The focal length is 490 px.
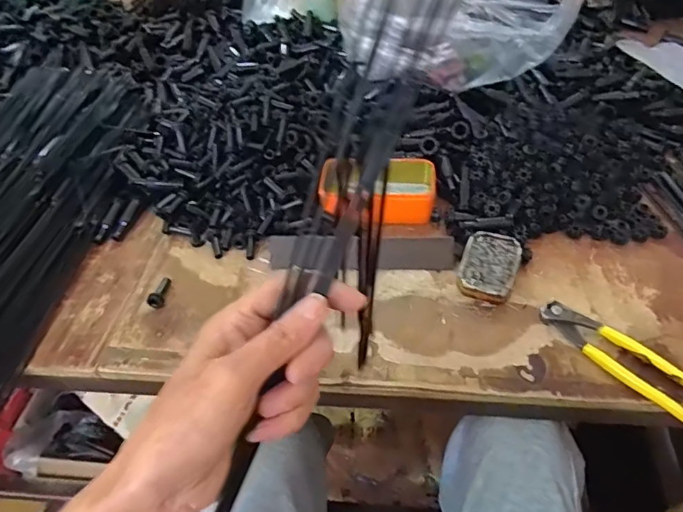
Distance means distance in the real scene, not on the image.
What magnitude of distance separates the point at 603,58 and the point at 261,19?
2.084ft

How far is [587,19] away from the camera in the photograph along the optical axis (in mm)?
896

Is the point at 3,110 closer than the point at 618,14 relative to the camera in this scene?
Yes

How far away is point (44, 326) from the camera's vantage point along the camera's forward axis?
57.3 centimetres

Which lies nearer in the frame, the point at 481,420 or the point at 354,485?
the point at 481,420

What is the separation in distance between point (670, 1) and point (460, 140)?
56.5cm

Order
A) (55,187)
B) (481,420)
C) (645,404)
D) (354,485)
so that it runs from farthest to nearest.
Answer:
(354,485) > (55,187) > (481,420) > (645,404)

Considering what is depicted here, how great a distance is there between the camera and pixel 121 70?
0.825 meters

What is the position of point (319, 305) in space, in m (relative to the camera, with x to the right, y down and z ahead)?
(-0.011, 0.027, 0.266)

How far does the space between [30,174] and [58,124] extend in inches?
3.98

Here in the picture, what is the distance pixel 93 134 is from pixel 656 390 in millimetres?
735

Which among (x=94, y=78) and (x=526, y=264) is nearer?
(x=526, y=264)

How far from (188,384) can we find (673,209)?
24.44 inches

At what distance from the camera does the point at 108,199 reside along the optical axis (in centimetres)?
67.3

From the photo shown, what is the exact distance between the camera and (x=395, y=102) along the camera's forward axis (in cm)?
71.3

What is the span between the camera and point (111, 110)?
0.735m

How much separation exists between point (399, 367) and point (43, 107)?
2.025ft

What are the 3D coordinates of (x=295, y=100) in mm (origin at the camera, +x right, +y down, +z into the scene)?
(-62, -214, 686)

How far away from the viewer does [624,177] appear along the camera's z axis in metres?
0.623

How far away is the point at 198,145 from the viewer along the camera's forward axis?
0.678 metres

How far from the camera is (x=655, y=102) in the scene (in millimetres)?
687

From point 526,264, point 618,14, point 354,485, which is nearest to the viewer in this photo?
point 526,264

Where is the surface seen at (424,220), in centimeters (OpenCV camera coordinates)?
(10.6, -4.5, 62.3)
